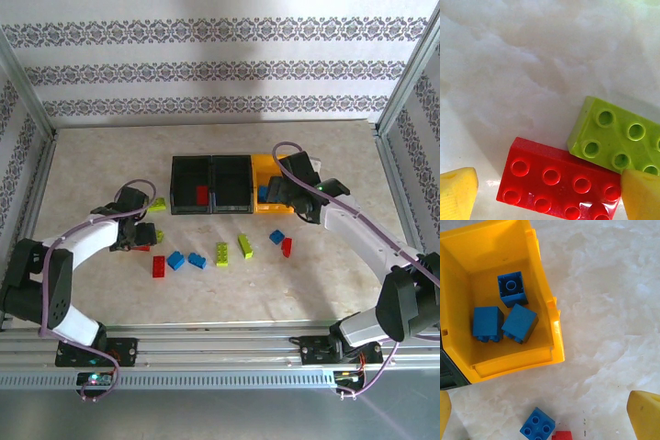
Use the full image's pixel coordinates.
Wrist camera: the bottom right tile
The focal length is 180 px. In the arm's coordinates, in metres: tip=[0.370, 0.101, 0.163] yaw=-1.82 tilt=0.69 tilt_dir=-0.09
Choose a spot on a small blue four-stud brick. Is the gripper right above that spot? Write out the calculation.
Small blue four-stud brick: pixel (537, 428)
Going straight down, the gripper lands at: (552, 383)
Offset right in the picture ≈ -0.019 m
Offset up in the picture ≈ -0.051 m
Picture right, in the arm's axes = (cos(yaw), sin(yaw)) = (cos(-1.82), sin(-1.82)) = (-0.247, -0.969)
Picture up, in the arm's axes = (-sin(yaw), cos(yaw)) = (0.969, -0.247)
Move = offset right · picture right + offset up · picture up = -0.019 · (-0.247, -0.969) + (-0.051) · (0.969, -0.247) = (-0.045, 0.031) m
New position = tip + move = (0.370, 0.101) + (-0.045, 0.031) = (0.325, 0.132) m
Length of the move = √((-0.045)² + 0.031²) = 0.055 m
Lined up (within 0.02 m)? 0.055 ≥ 0.02, so no
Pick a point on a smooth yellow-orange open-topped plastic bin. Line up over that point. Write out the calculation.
Smooth yellow-orange open-topped plastic bin: pixel (483, 247)
Going straight down, the gripper lands at: (552, 383)
Offset right in the picture ≈ -0.086 m
Offset up in the picture ≈ 0.175 m
Picture right, in the arm's axes = (cos(yaw), sin(yaw)) = (cos(-1.82), sin(-1.82)) = (-0.247, -0.969)
Picture up, in the arm's axes = (-sin(yaw), cos(yaw)) = (0.969, -0.247)
Move = offset right · picture right + offset up · picture up = -0.086 · (-0.247, -0.969) + 0.175 · (0.969, -0.247) = (0.191, 0.040) m
New position = tip + move = (0.370, 0.101) + (0.191, 0.040) = (0.561, 0.141) m
Length of the move = √(0.191² + 0.040²) = 0.195 m
Already lined up (within 0.02 m)? 0.195 ≥ 0.02, so no
